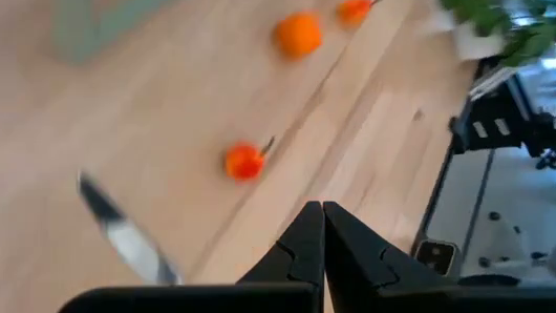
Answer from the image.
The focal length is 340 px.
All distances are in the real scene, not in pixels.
Between pixel (208,175) and pixel (552,47), the distance is 20.5 inches.
Between pixel (90,129) and pixel (429,85), the distance is 17.0 inches.
Between pixel (476,244) and pixel (133,3), the distance is 114.8 inches.
Pixel (429,85) has a depth from the camera of 18.8 inches.
Pixel (90,129) has a depth from the camera of 8.4 inches.
Of the two, pixel (552,47) and pixel (133,3), the one nearest the camera is pixel (133,3).
The distance between the lens and pixel (472,86) is 22.2 inches.
